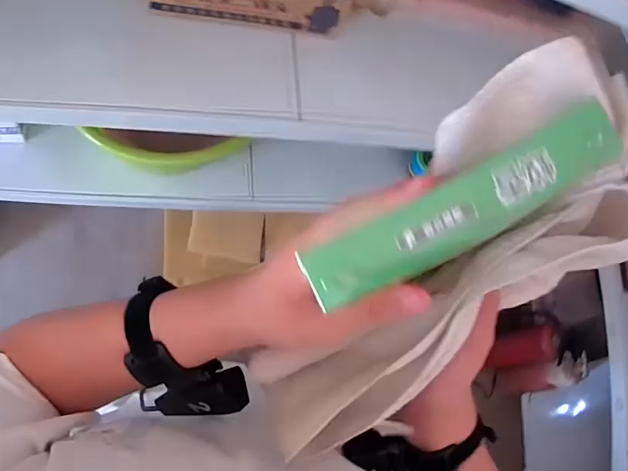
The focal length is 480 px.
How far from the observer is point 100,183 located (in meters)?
1.020

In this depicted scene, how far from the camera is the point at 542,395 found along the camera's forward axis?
1.608 metres

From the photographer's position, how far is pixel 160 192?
3.601 ft

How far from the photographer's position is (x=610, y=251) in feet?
0.694

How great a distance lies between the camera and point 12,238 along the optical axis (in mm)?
1255

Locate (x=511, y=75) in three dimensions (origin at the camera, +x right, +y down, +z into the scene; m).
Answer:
(0.122, -0.091, 0.259)

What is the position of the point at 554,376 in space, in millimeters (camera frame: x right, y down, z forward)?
(855, 522, 1484)

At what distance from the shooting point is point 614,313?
123.6 cm

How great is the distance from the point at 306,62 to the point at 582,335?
1.695 meters

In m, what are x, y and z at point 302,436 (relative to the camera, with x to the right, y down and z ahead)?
(-0.004, 0.124, 0.275)

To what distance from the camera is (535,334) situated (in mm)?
1510

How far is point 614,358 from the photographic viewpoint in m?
1.237

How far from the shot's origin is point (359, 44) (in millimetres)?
798
